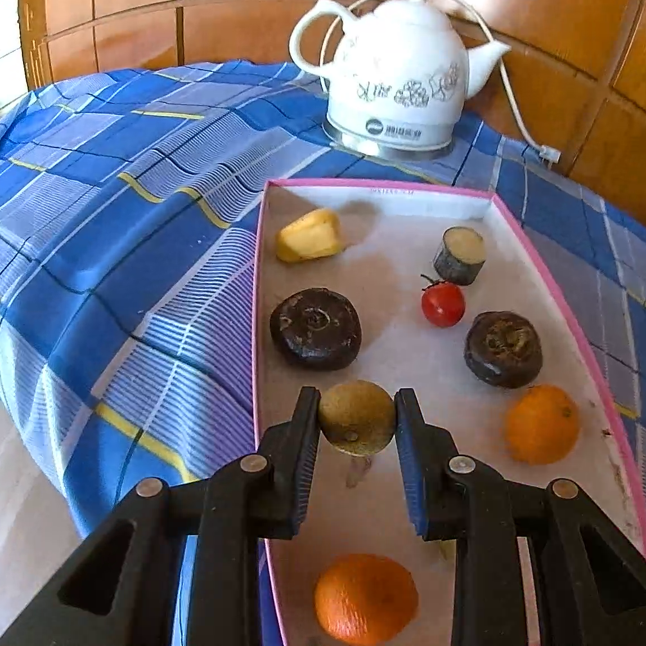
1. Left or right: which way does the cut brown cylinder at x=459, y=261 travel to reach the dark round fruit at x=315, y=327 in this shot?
Left.
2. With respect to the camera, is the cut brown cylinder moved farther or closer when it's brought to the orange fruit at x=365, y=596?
Closer.
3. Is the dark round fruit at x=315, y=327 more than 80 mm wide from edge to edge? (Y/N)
N.
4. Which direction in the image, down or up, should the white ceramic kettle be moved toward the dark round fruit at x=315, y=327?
Down.
